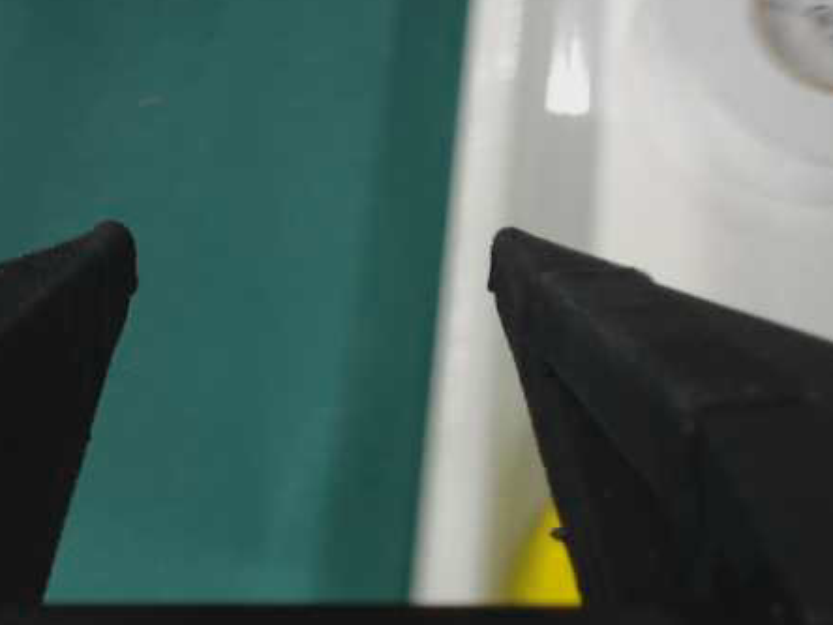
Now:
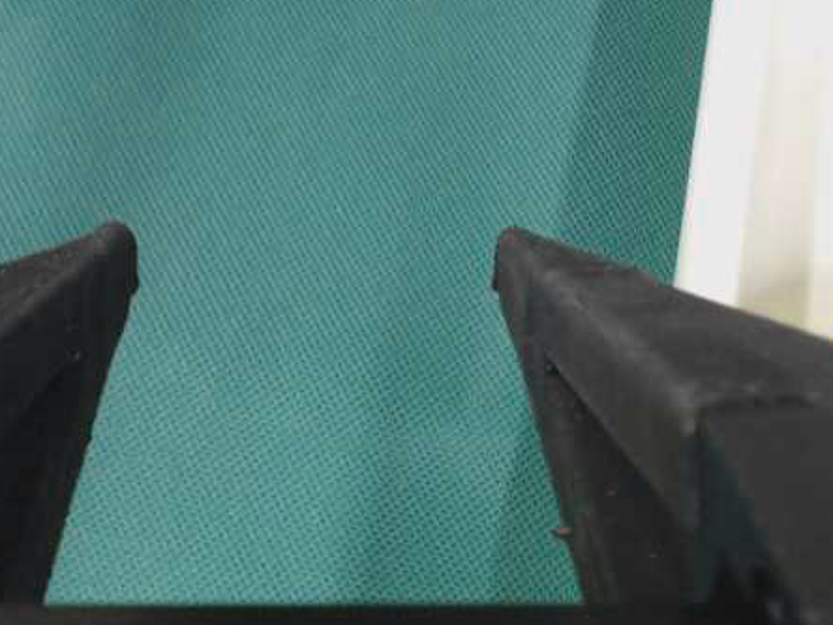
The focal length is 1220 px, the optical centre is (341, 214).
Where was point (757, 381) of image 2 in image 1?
on the gripper
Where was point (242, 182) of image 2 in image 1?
hidden
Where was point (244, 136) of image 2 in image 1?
hidden
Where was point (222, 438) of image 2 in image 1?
hidden
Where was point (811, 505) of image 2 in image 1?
on the gripper
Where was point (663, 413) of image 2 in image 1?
on the gripper
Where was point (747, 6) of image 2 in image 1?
[495, 157]
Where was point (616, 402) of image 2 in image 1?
on the gripper
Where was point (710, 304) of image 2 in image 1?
on the gripper
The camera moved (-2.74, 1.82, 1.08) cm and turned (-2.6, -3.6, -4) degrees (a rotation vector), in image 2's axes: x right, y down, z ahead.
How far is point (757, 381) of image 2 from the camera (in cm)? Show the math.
Match in image 1: it moves with the camera, so can't triangulate
Depth: about 9.6 cm
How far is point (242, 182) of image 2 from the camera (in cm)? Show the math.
Match in image 1: hidden, so can't triangulate
Depth: about 24.1 cm
